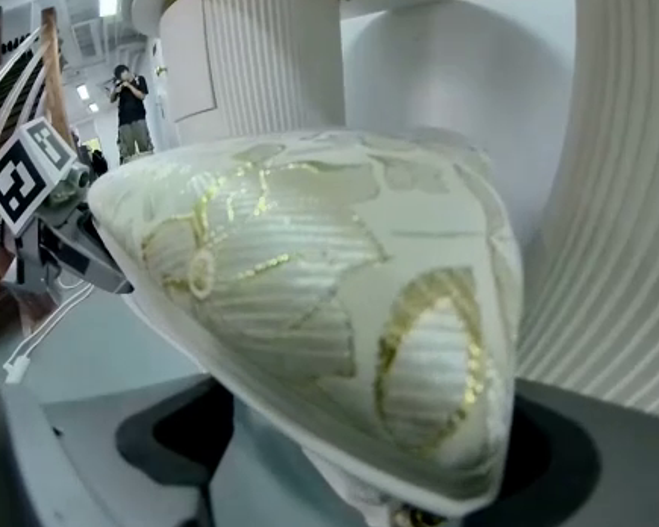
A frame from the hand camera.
* **camera-nearest of the spot at pixel (321,121) and the spot at pixel (229,59):** the spot at pixel (229,59)
* **the spot at pixel (284,447) camera depth:** 339 millimeters
* **the spot at pixel (224,115) distance to camera:** 337 millimeters
* **range to the spot at pixel (305,46):** 304 millimeters
